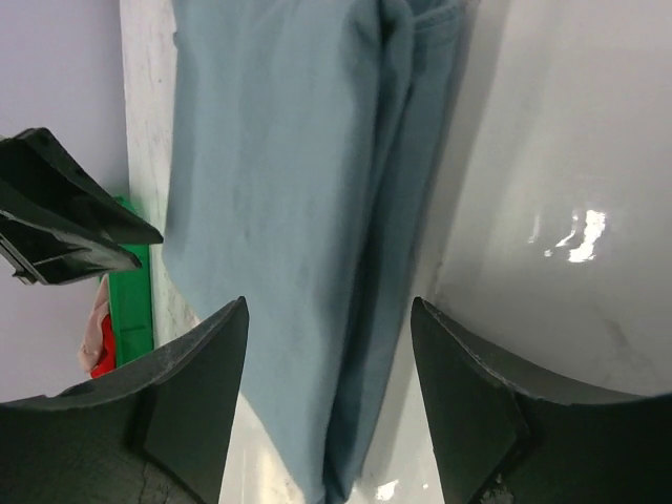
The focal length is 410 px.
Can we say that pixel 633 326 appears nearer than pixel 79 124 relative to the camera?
Yes

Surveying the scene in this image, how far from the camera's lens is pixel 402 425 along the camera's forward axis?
0.565 ft

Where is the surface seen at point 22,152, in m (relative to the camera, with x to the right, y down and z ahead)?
(-0.236, -0.076, 0.308)

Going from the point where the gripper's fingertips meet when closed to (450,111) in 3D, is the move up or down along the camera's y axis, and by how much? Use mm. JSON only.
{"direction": "up", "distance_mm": 67}

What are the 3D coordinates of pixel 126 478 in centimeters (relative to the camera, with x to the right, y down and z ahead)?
(-3.3, 3.6, 6.5)

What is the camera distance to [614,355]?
0.10 m

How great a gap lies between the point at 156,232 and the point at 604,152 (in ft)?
1.03

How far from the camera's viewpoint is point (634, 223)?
9.4 centimetres

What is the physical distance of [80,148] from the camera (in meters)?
0.75

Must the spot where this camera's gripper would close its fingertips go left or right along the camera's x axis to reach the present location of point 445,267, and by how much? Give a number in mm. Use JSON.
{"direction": "right", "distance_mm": 41}

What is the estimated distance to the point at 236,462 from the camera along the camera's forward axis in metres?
0.38

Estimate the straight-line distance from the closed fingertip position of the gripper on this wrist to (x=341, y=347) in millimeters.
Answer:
29

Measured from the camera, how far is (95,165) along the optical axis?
772mm

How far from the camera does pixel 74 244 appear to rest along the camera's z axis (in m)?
0.31

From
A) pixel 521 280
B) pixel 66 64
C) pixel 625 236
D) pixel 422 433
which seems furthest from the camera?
pixel 66 64

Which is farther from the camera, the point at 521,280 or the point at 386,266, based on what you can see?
the point at 386,266

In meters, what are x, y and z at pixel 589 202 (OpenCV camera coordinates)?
(0.064, -0.013, 0.102)

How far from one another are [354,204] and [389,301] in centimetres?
4.6

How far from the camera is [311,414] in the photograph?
0.607 feet

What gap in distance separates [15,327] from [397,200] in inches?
36.76

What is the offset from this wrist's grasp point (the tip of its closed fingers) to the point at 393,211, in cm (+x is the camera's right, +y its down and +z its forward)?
(2.5, -3.7, 0.9)

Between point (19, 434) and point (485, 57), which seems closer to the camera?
point (19, 434)

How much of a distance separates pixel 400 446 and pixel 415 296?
0.224 ft

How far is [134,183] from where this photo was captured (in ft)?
2.30

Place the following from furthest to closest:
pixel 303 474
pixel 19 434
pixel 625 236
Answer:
pixel 303 474, pixel 625 236, pixel 19 434

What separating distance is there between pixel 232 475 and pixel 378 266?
0.33m

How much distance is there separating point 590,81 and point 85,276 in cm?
34.9
